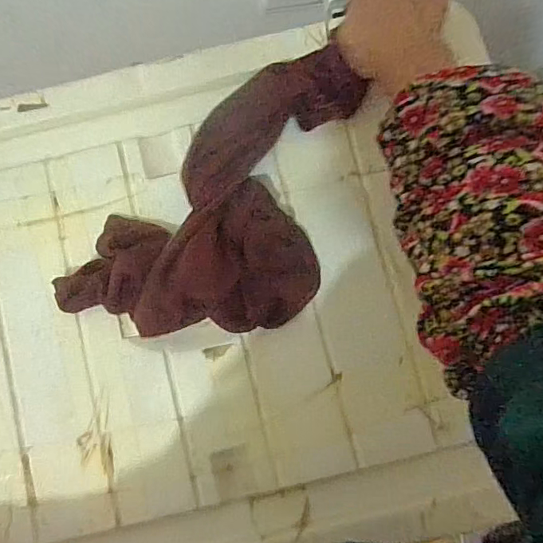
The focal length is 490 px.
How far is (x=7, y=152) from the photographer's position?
438 millimetres

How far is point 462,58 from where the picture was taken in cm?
47.5

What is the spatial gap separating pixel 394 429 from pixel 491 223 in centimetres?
21.7

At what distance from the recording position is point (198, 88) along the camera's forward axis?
463 mm

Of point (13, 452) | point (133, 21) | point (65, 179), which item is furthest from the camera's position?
point (133, 21)

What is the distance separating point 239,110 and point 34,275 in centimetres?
22.9

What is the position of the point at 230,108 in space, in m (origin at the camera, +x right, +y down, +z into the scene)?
(-0.036, -0.135, 0.422)

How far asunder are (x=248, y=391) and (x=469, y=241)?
8.72 inches

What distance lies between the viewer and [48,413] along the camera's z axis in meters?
0.397

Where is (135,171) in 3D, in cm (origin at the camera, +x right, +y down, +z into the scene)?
(-12.5, -9.1, 44.6)

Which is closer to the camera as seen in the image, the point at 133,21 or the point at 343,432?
the point at 343,432

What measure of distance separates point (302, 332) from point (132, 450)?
177 millimetres

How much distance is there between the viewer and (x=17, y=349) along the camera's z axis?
406mm

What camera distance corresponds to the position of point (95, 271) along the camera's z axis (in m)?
0.396

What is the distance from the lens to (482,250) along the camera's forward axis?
274 mm

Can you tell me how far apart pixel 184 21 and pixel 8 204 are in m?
0.326

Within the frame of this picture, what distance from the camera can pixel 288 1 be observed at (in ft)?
1.947

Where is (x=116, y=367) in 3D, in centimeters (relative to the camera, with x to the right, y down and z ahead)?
(-13.5, 8.4, 41.1)

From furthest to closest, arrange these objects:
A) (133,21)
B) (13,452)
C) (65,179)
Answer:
1. (133,21)
2. (65,179)
3. (13,452)

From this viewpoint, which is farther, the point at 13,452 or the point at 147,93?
the point at 147,93

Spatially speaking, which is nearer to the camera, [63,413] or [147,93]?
[63,413]

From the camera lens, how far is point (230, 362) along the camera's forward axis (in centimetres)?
41.8

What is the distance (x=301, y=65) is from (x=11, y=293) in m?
0.319
